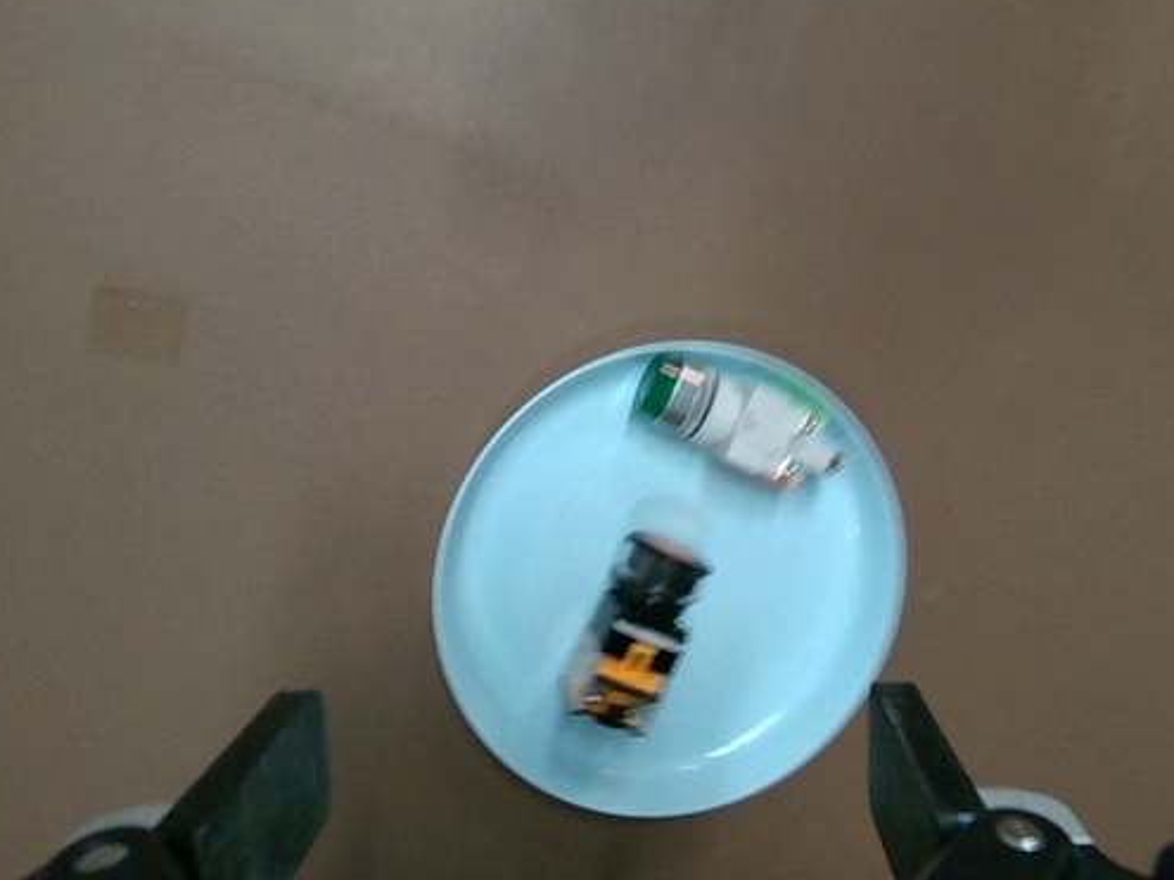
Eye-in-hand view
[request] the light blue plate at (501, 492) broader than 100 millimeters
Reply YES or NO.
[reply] YES
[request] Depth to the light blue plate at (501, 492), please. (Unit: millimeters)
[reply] 346 millimeters
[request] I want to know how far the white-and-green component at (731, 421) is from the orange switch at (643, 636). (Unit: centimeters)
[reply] 8.4 centimeters
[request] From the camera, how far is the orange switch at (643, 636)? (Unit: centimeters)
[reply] 33.2 centimeters
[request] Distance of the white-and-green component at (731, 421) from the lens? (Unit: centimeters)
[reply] 33.7 centimeters
